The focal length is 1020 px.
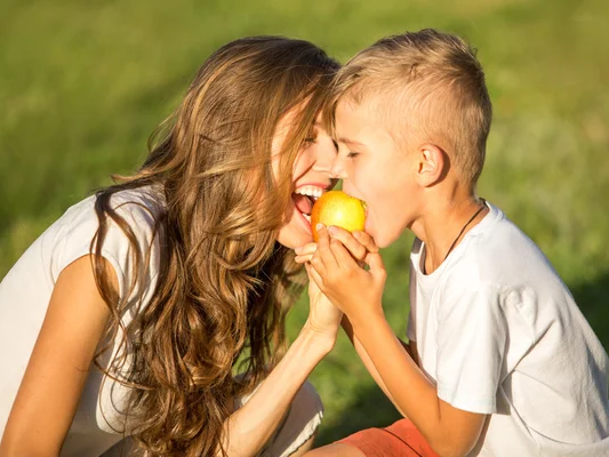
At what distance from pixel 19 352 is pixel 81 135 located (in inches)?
205

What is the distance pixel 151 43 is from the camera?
10.5 metres

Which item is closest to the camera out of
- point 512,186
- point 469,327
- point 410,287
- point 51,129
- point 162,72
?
point 469,327

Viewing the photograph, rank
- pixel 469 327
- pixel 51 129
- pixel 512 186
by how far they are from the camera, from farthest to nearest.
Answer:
pixel 51 129, pixel 512 186, pixel 469 327

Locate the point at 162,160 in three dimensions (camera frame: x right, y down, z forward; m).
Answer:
(-0.46, -0.22, 3.30)

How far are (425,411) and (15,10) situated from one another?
9533 mm

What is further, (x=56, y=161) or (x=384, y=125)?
(x=56, y=161)

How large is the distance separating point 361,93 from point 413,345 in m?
0.92

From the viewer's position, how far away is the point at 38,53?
9.91 meters

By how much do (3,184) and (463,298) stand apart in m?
4.99

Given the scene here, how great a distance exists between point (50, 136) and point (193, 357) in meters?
5.11

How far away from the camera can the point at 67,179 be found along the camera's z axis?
715 centimetres

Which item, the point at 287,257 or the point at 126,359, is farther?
the point at 287,257

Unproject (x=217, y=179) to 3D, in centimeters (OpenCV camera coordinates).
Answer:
(-27, -15, 321)

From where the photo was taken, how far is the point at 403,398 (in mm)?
2855

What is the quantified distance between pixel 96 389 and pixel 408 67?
1.35m

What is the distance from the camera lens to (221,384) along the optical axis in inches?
138

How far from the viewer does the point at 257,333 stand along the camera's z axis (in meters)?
3.70

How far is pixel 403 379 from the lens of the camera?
2.85 m

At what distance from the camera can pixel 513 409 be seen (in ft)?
9.44

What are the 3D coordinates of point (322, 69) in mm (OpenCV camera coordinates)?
(59, -513, 3273)

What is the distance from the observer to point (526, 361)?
2830 millimetres
